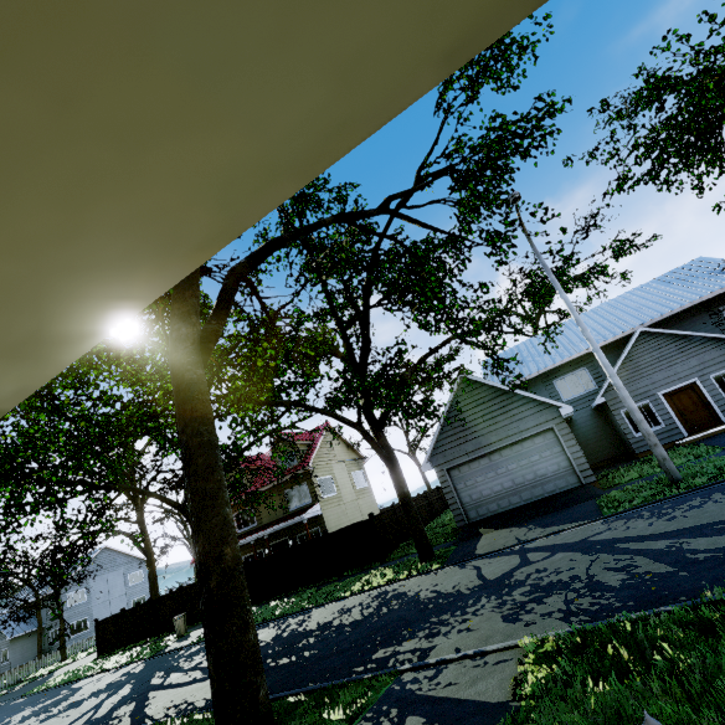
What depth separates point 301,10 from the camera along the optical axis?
743 millimetres

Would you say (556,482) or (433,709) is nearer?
(433,709)

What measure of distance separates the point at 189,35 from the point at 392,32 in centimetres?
41

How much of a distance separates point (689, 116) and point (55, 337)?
17822mm

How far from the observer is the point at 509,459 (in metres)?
17.1

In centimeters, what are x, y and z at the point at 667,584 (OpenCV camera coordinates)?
(463, 336, 602)

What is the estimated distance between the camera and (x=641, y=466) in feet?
53.3

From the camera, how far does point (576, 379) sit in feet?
76.9

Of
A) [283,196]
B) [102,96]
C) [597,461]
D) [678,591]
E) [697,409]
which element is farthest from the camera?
[597,461]

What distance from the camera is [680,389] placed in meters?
18.7

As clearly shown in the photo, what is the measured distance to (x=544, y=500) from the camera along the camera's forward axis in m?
15.9

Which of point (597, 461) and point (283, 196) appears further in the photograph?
point (597, 461)

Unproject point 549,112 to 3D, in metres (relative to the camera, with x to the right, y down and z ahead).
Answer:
(5.61, -7.52, 11.71)

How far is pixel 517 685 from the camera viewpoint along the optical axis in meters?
4.81

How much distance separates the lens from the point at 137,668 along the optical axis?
17.1 metres

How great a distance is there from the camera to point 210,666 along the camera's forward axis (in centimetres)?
617

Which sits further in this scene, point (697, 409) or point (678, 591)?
point (697, 409)

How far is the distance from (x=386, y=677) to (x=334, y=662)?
2309 millimetres

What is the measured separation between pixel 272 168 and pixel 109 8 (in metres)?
0.43

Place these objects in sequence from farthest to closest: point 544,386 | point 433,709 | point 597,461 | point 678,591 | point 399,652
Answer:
point 544,386 > point 597,461 > point 399,652 > point 678,591 > point 433,709

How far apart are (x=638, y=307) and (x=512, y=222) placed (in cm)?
1504

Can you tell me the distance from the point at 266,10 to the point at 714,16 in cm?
1273

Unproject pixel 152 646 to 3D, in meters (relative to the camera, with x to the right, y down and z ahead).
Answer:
(-11.10, 14.95, 21.40)
